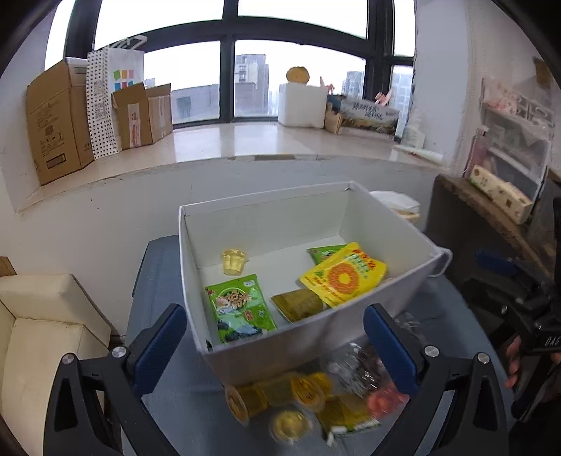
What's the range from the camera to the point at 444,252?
300 mm
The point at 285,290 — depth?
311 mm
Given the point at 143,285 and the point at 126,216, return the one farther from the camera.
the point at 126,216
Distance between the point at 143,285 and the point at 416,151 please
898 mm
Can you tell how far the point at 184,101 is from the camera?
731 mm
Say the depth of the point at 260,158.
424 mm
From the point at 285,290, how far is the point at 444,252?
293 mm
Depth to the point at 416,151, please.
618 mm
